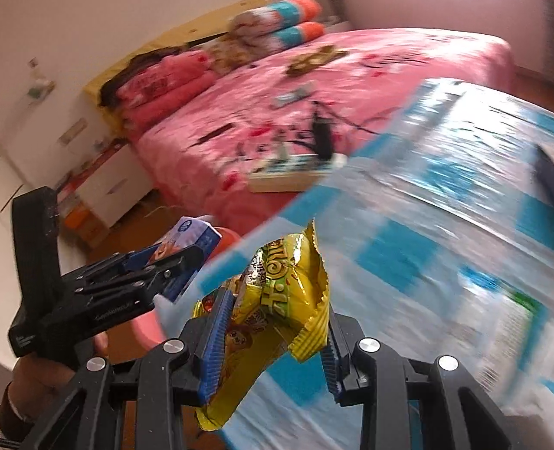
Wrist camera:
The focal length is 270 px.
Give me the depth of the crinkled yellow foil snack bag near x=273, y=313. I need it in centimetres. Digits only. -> 9.3
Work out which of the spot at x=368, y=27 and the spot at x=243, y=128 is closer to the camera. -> spot at x=243, y=128
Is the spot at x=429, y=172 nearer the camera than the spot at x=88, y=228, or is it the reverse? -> spot at x=429, y=172
